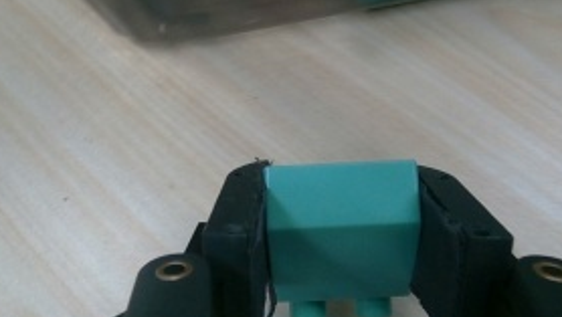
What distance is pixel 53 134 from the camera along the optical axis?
15.6 cm

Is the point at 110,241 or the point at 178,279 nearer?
the point at 178,279

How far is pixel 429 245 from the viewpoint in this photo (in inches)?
3.20

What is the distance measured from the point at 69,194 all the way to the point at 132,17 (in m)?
0.061

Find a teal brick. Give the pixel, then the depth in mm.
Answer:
(338, 231), 85 mm

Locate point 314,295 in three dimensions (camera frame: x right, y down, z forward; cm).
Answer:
(0.7, 2.9, 9.1)

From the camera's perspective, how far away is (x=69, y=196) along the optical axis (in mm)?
146

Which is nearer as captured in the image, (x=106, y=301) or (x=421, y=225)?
(x=421, y=225)

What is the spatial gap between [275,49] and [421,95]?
5.3cm

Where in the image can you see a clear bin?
[207,3]

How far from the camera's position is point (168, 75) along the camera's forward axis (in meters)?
0.159

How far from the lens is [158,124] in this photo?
152 mm

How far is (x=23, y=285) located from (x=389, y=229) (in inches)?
4.53

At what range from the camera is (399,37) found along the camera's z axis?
0.153 metres

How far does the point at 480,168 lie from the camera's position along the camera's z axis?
132 millimetres

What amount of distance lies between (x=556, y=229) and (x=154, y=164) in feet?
0.409

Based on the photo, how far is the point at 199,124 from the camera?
0.150m

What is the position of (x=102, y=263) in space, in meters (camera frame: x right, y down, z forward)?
(-0.054, 0.032, 0.136)

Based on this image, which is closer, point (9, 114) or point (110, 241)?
point (110, 241)

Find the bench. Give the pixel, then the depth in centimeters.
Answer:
[25, 158], 15.3 centimeters
